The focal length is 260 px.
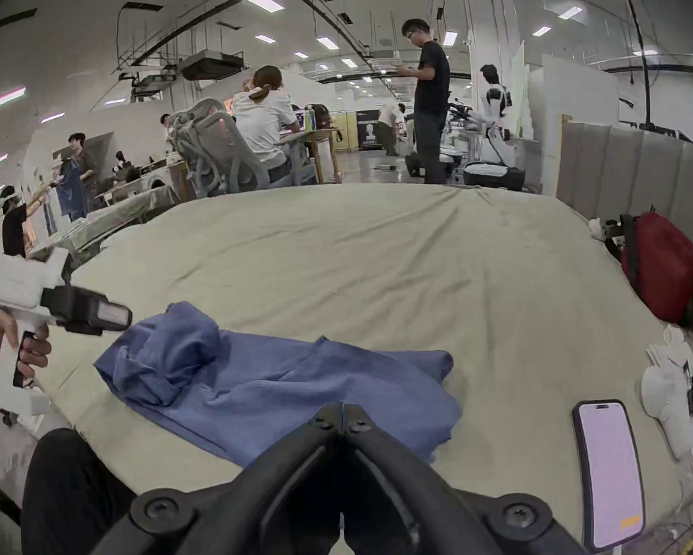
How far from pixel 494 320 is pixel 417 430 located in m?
0.219

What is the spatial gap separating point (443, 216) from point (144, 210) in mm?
2305

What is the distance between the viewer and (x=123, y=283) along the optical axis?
50.5 cm

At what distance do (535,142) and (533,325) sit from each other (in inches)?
133.51

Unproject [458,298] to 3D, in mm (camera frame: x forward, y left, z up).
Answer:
(353, -163, -29)

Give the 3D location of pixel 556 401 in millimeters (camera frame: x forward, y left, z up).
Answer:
(192, -221, -126)

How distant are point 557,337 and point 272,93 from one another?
185.0 centimetres

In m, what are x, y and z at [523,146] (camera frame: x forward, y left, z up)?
(2.634, -2.327, 1.768)

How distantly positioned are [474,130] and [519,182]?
1.143 m

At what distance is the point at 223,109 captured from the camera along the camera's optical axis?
1033mm

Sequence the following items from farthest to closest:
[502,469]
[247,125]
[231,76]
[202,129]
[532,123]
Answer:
[231,76] → [532,123] → [247,125] → [202,129] → [502,469]

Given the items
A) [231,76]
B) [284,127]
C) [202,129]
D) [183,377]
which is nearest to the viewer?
[183,377]

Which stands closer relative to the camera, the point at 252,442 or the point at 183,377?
the point at 252,442

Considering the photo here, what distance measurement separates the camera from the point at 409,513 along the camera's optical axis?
0.146 ft

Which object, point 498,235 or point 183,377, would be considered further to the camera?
point 498,235

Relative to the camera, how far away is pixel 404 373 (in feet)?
0.634

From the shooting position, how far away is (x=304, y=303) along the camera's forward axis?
0.372m

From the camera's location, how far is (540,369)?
229 millimetres

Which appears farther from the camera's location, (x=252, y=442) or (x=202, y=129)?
(x=202, y=129)

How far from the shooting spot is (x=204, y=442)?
0.184 m

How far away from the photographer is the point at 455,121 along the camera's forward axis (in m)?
2.974

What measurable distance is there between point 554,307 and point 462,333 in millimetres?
176

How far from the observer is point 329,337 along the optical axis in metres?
0.309
